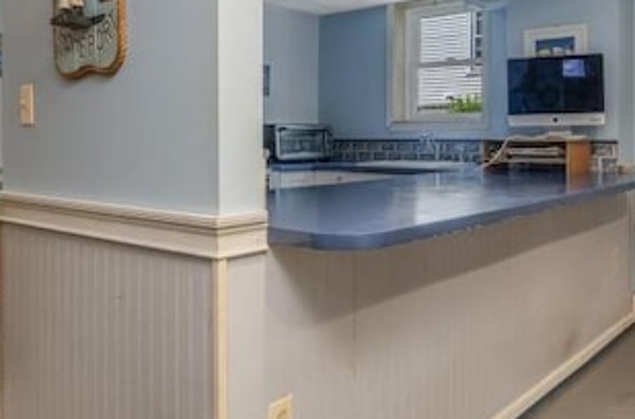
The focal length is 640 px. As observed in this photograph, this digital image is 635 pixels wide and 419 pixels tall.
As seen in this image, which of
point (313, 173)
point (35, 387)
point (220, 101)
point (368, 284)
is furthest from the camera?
point (313, 173)

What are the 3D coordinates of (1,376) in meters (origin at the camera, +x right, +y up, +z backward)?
(-1.04, -0.56, -2.51)

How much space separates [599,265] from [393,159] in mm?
2298

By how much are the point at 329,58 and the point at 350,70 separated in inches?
11.3

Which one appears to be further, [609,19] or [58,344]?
[609,19]

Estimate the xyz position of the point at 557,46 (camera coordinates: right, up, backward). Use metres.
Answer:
(1.54, 1.05, -3.83)

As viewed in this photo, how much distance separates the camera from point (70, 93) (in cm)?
210

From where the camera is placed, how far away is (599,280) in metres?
3.39

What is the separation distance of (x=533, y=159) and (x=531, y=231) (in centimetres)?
109

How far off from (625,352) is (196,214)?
281cm

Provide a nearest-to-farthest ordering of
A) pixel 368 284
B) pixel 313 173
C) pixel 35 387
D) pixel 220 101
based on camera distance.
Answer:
pixel 220 101, pixel 368 284, pixel 35 387, pixel 313 173

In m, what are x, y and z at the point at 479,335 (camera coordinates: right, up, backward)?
(0.63, -0.49, -2.45)

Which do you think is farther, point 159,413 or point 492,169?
point 492,169

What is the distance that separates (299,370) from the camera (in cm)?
178

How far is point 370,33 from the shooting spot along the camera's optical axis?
548cm

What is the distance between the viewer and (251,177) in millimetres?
1652

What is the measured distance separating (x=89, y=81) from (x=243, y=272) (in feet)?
2.66

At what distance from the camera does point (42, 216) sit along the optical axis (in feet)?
7.23

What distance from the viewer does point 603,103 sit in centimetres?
357

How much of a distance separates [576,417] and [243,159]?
1.97 m

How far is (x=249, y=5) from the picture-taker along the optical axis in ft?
5.20

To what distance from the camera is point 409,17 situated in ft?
17.3

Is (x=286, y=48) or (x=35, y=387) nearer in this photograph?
(x=35, y=387)
